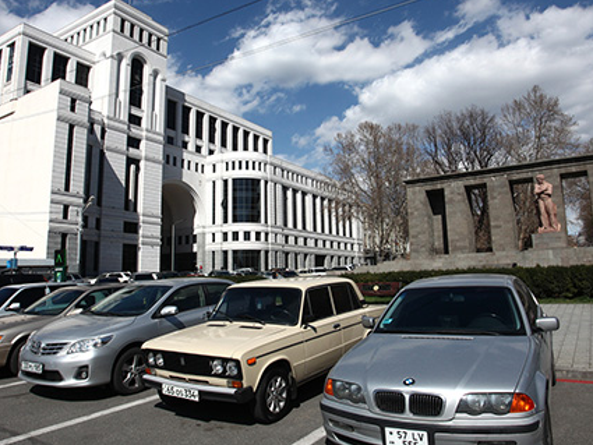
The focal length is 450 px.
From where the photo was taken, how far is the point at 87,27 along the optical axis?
62462 millimetres

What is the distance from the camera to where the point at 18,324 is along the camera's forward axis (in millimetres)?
8314

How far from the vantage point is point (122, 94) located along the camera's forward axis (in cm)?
5918

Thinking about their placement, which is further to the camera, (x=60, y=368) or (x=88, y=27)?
(x=88, y=27)

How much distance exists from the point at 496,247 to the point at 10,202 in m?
49.1

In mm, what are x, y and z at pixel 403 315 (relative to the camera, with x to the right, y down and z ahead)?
(1178, 1019, 5000)

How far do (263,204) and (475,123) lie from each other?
4430 centimetres

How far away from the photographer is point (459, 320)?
473 cm

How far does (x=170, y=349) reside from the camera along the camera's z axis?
5532 millimetres

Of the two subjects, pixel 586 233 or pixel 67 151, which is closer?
pixel 67 151

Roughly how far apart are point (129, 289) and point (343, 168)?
33.5 m

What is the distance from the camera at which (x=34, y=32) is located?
56060mm

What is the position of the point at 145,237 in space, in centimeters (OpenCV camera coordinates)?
(-1988, 195, 5953)

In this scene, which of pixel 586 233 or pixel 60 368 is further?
pixel 586 233

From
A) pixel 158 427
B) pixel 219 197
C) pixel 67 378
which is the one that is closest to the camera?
pixel 158 427

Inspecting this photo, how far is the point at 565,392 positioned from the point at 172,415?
5.20 metres

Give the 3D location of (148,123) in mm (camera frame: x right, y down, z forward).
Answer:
(-20524, -13792, 61844)

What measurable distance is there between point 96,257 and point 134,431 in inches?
2112

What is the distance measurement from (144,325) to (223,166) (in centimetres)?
7014

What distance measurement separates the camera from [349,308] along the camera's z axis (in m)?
7.12

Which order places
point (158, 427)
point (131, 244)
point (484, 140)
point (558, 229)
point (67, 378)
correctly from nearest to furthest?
point (158, 427) → point (67, 378) → point (558, 229) → point (484, 140) → point (131, 244)

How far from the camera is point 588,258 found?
21076 millimetres

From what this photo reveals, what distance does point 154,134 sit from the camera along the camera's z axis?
6204cm
